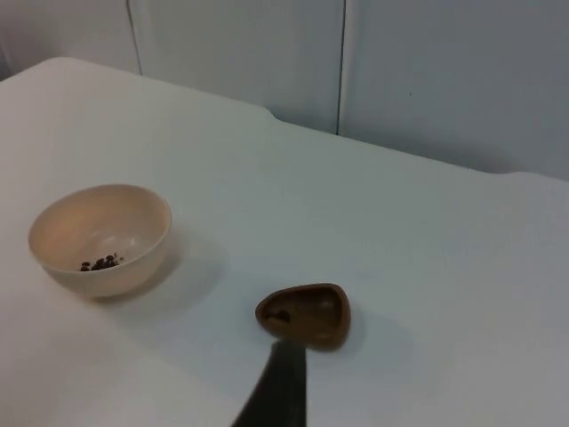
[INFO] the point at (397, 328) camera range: 55 centimeters.
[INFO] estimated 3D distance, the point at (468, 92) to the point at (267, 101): 33 centimeters.
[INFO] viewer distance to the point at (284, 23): 82 centimeters.
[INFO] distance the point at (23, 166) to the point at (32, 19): 44 centimeters.
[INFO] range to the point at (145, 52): 99 centimeters.
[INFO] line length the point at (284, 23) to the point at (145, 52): 30 centimeters.
